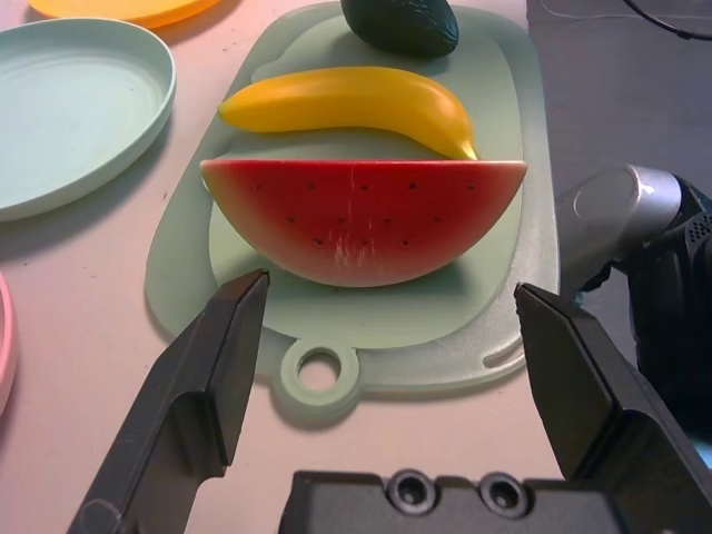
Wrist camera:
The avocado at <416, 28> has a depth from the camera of 0.300 m.
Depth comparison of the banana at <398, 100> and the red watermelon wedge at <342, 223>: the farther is the banana.
